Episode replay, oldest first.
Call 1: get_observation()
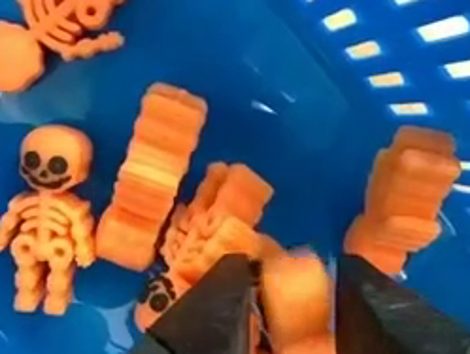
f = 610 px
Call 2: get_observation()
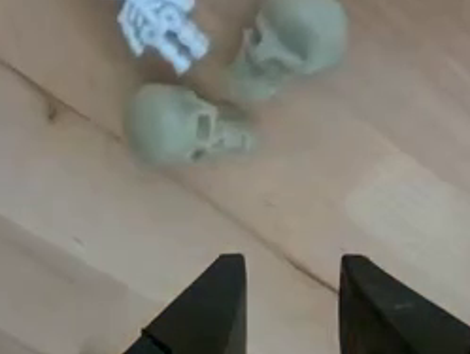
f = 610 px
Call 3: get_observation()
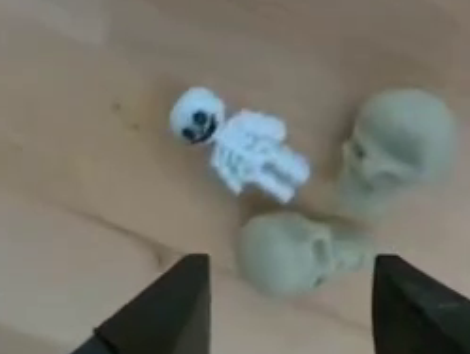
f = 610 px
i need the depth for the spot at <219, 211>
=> 0.162 m
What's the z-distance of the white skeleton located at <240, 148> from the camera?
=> 0.142 m
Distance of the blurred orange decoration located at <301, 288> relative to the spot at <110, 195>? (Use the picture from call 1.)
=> 0.042 m
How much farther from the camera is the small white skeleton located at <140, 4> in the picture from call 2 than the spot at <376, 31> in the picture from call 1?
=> 0.043 m
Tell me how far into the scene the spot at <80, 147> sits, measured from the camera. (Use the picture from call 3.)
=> 0.158 m
